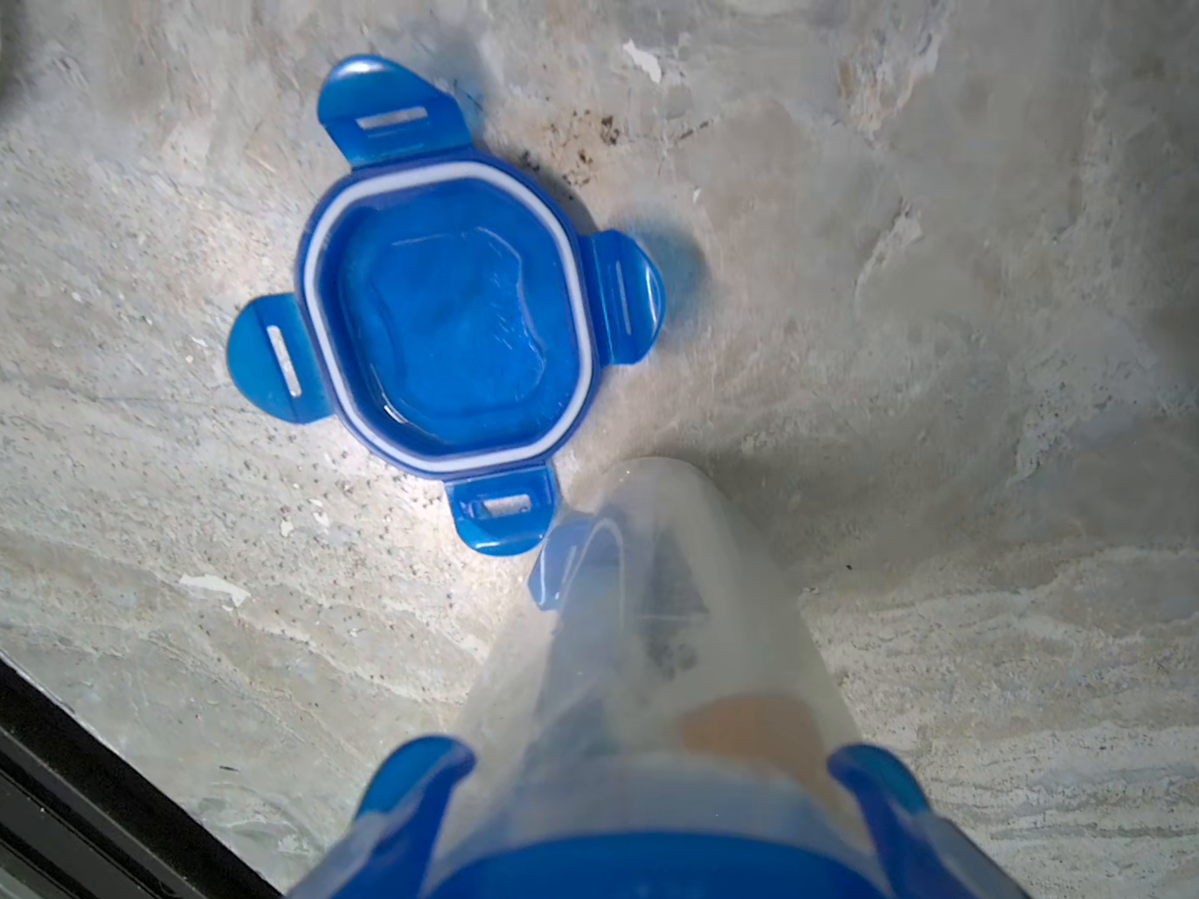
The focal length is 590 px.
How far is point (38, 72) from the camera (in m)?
0.155
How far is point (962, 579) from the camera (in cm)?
21.1
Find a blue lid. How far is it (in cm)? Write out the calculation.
Position in the image: (451, 329)
Opposite edges: (353, 431), (522, 174)
Size in pixels = sqrt((522 - 353)^2 + (431 - 174)^2) = 308 px
Real size: about 8.4 cm
Distance from the camera = focal length * real size / size in pixels = 590 * 8.4 / 308 = 16.1 cm
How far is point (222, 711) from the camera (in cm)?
22.7
